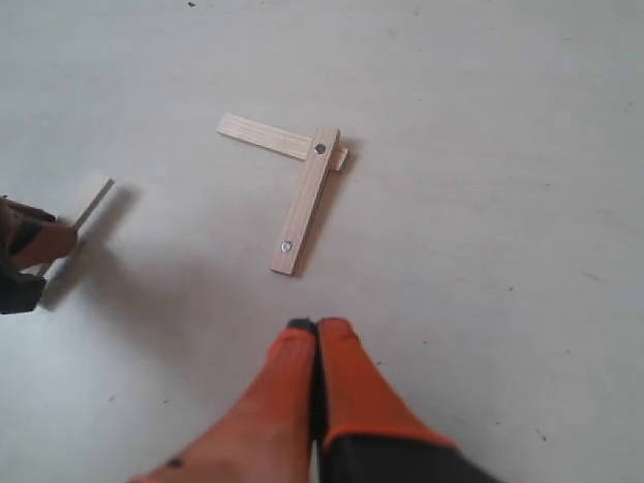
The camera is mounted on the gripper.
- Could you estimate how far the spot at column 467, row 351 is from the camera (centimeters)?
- I'd estimate 29.9 cm.
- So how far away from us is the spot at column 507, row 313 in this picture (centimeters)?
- Estimated at 30.1 cm.
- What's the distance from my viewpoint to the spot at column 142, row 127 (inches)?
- The depth is 16.7 in.
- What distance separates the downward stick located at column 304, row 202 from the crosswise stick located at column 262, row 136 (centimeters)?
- My estimate is 7.2 cm.
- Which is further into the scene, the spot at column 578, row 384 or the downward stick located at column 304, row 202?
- The downward stick located at column 304, row 202 is the farther one.
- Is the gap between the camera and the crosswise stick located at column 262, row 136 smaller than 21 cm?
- No.
